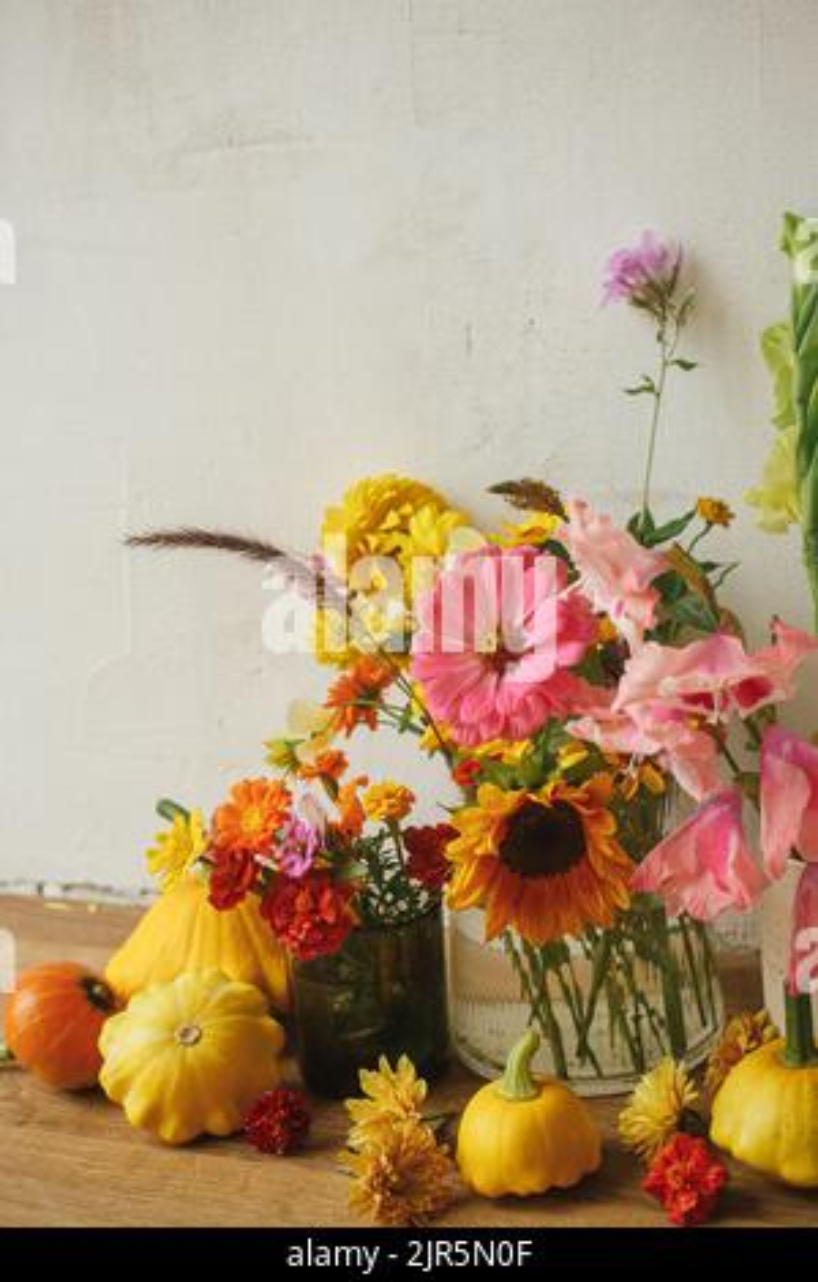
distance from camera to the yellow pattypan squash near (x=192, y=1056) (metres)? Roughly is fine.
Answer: 1.24m.
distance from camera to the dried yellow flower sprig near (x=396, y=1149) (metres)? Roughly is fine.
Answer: 1.17m.
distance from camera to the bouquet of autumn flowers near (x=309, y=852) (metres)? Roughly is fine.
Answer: 1.23m.
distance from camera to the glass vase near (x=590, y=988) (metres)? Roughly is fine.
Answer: 1.26m.
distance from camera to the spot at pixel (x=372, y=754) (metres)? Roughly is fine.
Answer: 1.51m.
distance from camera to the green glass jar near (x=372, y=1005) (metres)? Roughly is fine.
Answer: 1.27m.
